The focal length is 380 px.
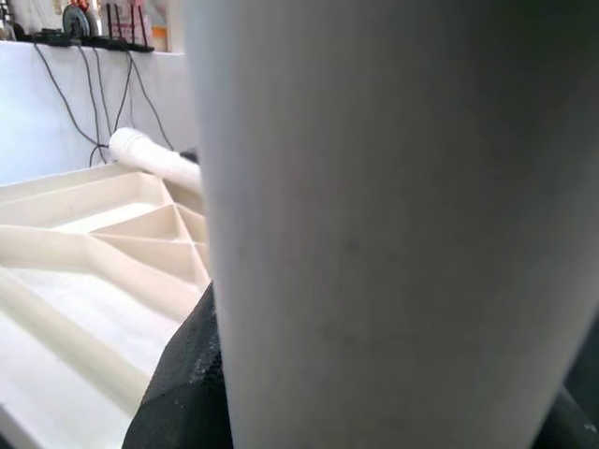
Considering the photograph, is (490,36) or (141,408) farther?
(141,408)

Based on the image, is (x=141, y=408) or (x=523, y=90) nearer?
(x=523, y=90)

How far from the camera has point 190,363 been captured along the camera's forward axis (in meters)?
0.064

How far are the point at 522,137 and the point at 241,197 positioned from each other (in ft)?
0.112

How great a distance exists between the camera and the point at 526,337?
55 millimetres

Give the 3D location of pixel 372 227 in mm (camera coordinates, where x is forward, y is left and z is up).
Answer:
(46, -9, -1)

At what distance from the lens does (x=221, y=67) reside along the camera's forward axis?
0.045 m

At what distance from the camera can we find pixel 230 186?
0.170 ft

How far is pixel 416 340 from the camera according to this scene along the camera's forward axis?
52 millimetres

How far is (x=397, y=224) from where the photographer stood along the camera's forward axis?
46mm

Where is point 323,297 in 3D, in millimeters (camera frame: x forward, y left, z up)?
(51, -3, -10)

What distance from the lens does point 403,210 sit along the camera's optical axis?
1.76 inches

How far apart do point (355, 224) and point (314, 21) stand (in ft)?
0.075

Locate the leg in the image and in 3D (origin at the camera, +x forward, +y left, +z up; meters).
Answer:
(374, 235), at (0.046, -0.009, -0.002)

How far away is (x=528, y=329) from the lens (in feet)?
0.177

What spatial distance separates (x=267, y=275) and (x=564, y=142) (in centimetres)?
3.9
